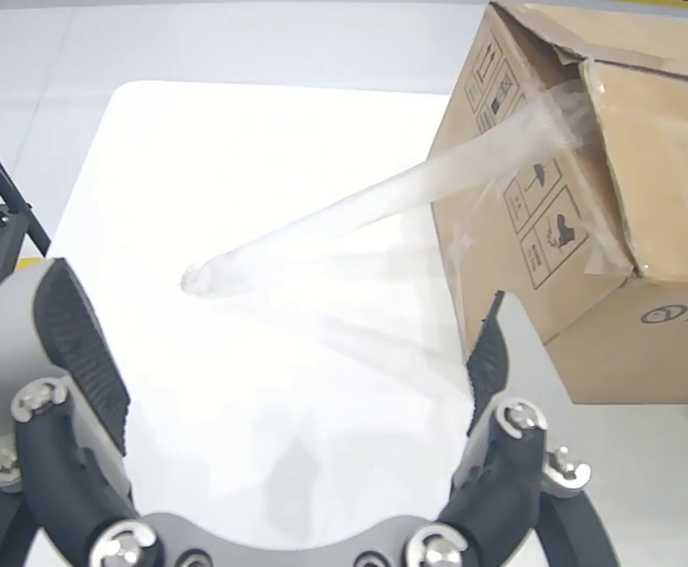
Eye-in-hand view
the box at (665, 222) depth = 20.3 centimeters
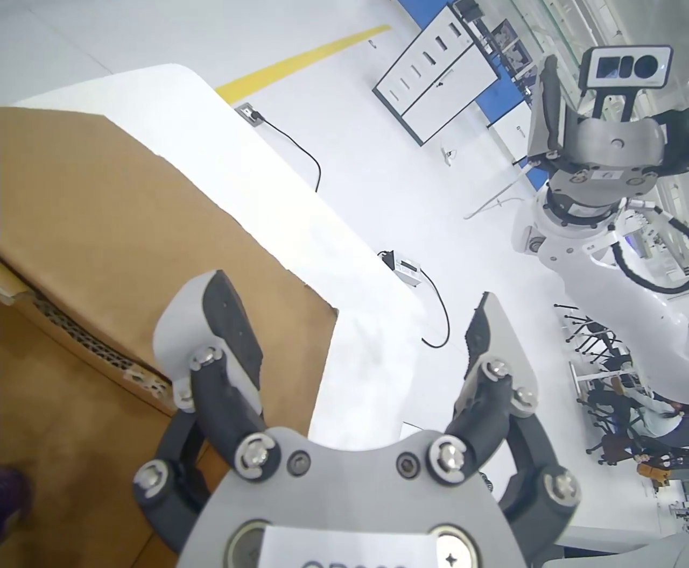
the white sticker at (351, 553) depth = 4.5 centimeters
